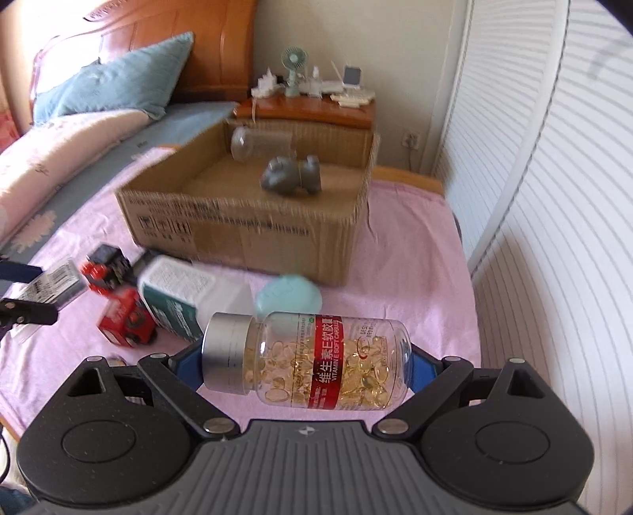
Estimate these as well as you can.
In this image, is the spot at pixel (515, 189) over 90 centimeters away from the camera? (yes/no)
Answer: no
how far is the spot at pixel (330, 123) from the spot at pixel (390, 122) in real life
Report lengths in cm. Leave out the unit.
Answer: 47.0
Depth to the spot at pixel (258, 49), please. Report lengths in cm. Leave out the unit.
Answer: 101.0
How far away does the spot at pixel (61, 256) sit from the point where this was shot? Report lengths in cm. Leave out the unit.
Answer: 29.8
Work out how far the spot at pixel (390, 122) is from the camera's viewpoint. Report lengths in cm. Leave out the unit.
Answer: 118.0
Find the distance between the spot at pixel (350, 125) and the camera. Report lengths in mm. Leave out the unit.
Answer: 864
